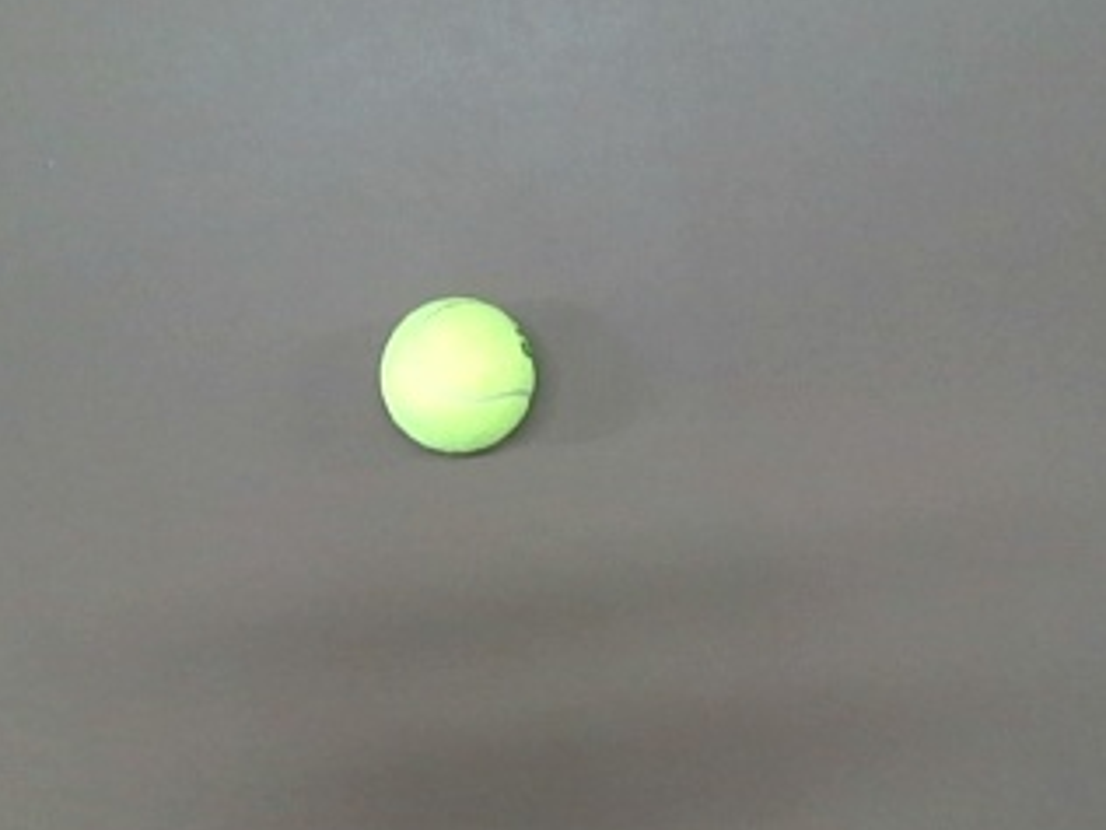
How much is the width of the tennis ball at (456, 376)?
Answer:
Around 6.7 cm across.
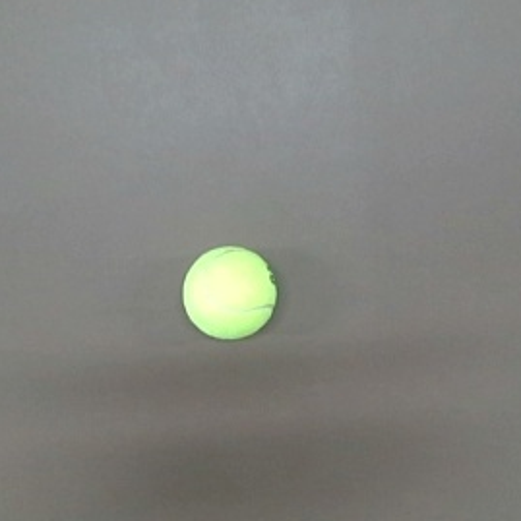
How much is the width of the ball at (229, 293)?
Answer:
Around 6.7 cm across.
